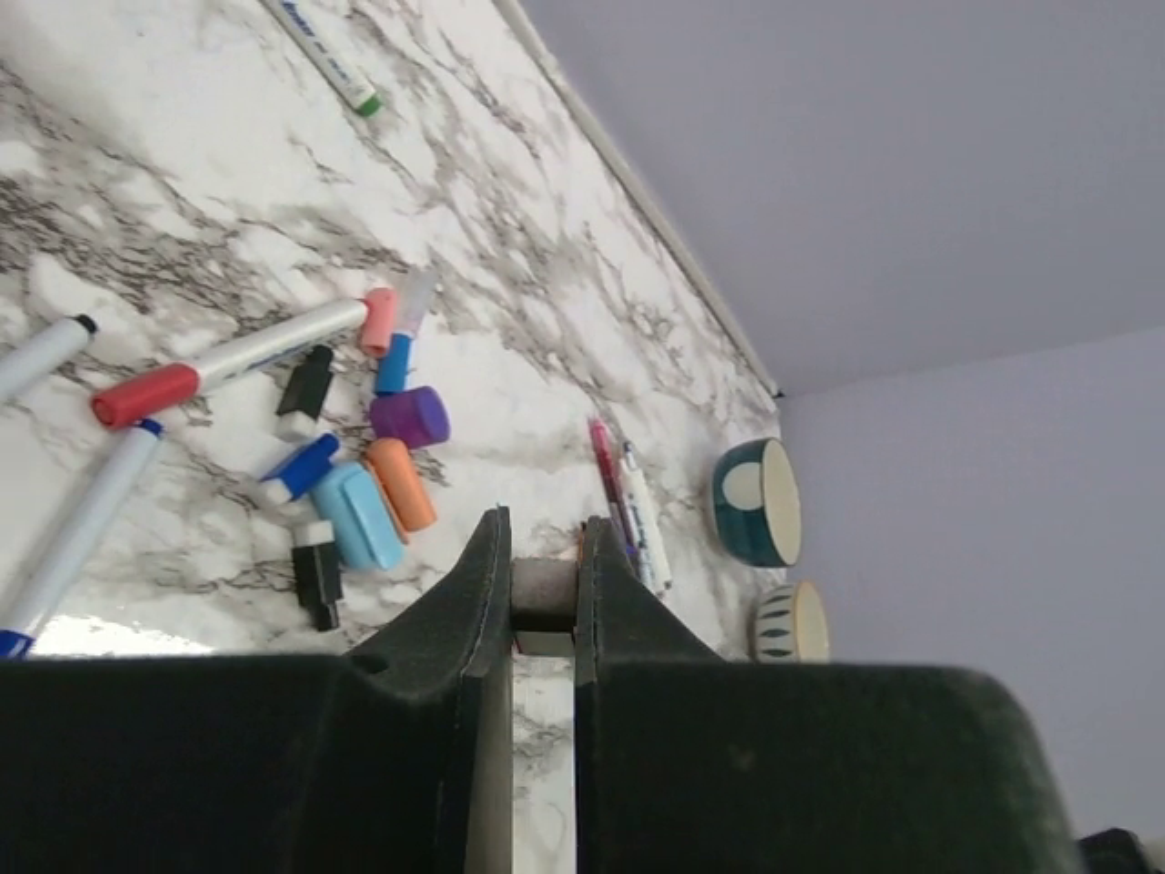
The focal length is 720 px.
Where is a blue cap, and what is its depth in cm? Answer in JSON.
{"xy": [346, 496], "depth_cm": 27.6}
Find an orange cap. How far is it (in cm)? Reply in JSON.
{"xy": [390, 463], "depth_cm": 29.6}
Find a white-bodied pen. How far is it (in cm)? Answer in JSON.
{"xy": [30, 609], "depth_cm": 19.5}
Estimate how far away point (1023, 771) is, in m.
0.032
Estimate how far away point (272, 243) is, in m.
0.285
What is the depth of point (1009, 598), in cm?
73.3
